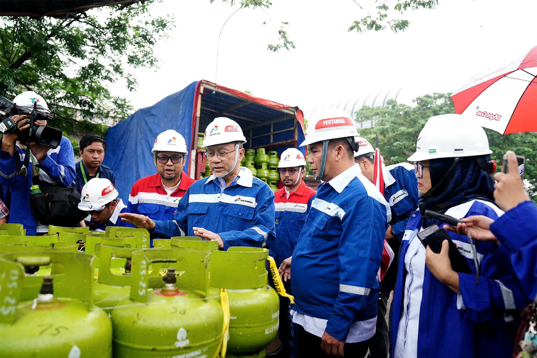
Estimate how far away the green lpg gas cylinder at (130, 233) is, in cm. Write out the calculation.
Opposite edges: (105, 233), (150, 238)
True span ≈ 29.1 cm
Span in pixels = √((150 - 105)² + (238 - 233)²) = 45 px
Focal length ≈ 350 px
Depth = focal length × true span / span in pixels = 350 × 29.1 / 45 = 226.3 cm
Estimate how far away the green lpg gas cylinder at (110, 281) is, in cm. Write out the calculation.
Opposite edges: (118, 246), (108, 313)
True span ≈ 27.7 cm
Span in pixels = √((118 - 108)² + (313 - 246)²) = 68 px
Depth = focal length × true span / span in pixels = 350 × 27.7 / 68 = 142.6 cm
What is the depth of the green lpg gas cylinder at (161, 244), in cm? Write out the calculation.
Opposite edges: (152, 243), (170, 243)
True span ≈ 10.1 cm
Span in pixels = 170 - 152 = 18 px
Depth = focal length × true span / span in pixels = 350 × 10.1 / 18 = 196.4 cm
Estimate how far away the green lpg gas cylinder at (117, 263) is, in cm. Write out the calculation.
Opposite edges: (84, 246), (137, 246)
True span ≈ 27.4 cm
Span in pixels = 137 - 84 = 53 px
Depth = focal length × true span / span in pixels = 350 × 27.4 / 53 = 180.9 cm
